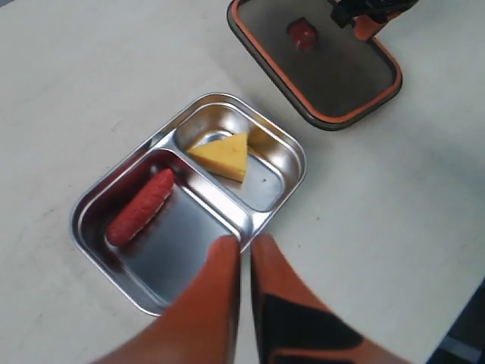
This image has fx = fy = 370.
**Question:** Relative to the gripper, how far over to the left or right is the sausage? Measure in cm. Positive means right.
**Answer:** -10.4

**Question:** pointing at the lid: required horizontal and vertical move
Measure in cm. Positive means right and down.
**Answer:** 12.8, -0.6

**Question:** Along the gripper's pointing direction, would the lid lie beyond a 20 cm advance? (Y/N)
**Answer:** Y.

